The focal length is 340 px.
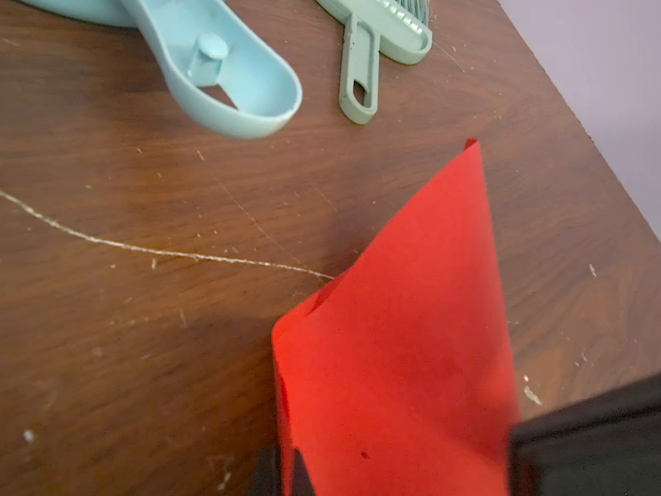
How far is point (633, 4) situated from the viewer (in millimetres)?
456

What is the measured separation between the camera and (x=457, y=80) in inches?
12.25

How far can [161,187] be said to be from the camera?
0.11 meters

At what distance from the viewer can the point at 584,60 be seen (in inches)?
19.30

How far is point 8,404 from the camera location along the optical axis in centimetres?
6.5

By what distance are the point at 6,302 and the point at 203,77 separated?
0.07 meters

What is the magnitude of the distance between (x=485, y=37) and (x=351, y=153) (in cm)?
32.5

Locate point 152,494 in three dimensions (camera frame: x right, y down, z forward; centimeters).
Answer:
(-4.3, 5.6, 7.5)

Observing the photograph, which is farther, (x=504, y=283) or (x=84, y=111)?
(x=504, y=283)

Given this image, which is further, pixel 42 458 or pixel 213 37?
pixel 213 37

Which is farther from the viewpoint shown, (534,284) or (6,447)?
(534,284)

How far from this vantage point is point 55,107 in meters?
0.10

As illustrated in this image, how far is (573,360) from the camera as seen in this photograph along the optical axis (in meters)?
0.23

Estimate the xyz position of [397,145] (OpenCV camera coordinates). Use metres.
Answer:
(0.036, -0.055, 0.209)

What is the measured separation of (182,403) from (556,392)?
196mm

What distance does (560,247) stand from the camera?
0.941 feet

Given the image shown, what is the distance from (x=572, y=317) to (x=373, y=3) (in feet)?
0.77
